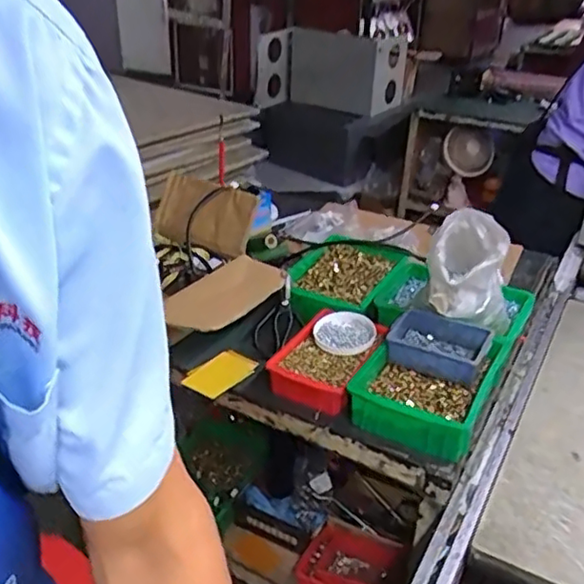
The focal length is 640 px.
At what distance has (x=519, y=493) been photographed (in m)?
0.850

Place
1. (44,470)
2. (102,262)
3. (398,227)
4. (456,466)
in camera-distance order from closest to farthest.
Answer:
(102,262) → (44,470) → (456,466) → (398,227)

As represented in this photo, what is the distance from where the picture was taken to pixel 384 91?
8.806 feet

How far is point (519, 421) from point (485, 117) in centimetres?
165.0

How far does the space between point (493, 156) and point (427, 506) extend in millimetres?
1852

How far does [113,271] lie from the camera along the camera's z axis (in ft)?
0.959

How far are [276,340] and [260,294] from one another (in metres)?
0.104

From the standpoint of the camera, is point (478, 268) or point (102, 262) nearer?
point (102, 262)

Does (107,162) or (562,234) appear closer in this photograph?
(107,162)

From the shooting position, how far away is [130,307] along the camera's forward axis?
304mm

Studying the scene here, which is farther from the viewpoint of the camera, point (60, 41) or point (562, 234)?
point (562, 234)

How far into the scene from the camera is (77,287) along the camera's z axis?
0.938 ft

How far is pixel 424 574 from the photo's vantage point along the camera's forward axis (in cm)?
74.7

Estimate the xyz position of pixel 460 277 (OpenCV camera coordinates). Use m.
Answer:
(0.258, -0.022, 0.973)

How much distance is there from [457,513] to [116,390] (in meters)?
0.641

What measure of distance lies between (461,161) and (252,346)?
1.701 meters

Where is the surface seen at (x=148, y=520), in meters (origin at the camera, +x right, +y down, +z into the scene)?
(-0.084, 0.133, 0.369)

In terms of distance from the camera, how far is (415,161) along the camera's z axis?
2.592 metres

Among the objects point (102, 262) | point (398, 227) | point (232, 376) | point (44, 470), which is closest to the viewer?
point (102, 262)

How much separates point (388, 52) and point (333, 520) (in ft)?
6.703

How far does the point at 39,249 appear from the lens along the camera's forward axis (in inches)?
10.04

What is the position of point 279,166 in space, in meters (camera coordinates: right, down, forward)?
(-0.055, -0.555, 2.806)

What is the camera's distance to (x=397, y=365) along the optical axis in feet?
3.236
